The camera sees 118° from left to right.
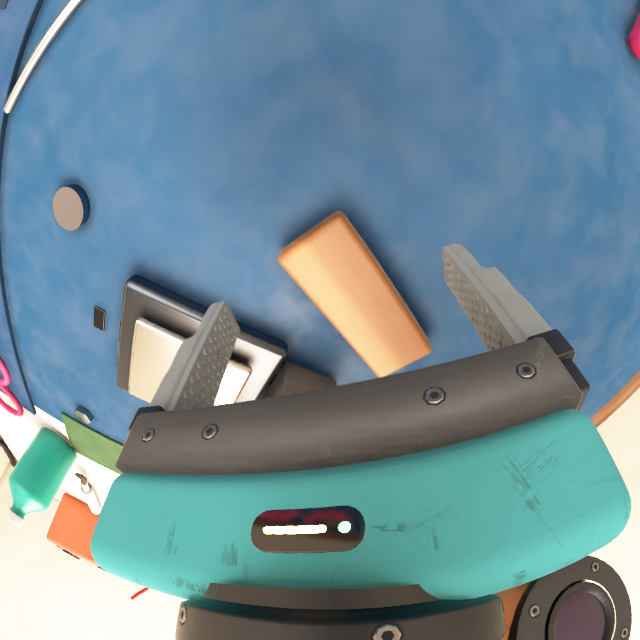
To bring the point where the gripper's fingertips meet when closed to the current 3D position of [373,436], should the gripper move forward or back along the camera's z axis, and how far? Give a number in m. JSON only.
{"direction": "back", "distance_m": 0.098}

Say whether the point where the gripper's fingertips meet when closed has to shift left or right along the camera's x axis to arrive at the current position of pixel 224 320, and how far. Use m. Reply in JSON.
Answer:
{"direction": "left", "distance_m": 0.055}

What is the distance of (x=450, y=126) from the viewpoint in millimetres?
152

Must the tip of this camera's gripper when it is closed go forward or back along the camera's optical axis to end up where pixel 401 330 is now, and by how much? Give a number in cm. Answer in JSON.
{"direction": "forward", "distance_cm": 6.5}

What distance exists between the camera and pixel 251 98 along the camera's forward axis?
14.6cm

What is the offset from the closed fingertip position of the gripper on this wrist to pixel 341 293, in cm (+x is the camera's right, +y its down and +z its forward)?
(0.7, -0.2, 4.9)

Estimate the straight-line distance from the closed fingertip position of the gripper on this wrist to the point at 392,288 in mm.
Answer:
64

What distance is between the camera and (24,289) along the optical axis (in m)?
0.221

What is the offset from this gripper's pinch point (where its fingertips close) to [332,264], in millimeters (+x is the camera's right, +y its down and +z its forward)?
(1, -19, 38)

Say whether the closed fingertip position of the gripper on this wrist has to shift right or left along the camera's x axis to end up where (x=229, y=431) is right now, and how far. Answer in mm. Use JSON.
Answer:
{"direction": "left", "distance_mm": 27}

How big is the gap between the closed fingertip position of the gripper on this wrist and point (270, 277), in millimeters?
78

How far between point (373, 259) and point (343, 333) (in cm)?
5.9

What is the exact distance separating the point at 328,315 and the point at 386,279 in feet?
0.152

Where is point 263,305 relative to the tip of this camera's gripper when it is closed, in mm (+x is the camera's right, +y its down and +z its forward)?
(-49, 4, 77)

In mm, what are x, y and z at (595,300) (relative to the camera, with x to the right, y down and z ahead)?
(267, -19, 216)

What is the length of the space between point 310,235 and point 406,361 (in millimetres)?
123

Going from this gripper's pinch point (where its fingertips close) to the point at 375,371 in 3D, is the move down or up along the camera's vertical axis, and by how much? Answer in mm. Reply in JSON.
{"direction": "down", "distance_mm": 56}

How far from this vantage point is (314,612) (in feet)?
0.087

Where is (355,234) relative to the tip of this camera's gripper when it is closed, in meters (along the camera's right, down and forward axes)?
(0.014, -0.036, 0.028)

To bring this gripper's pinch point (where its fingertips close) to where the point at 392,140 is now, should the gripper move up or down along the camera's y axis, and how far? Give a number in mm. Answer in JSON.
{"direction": "up", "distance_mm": 92}
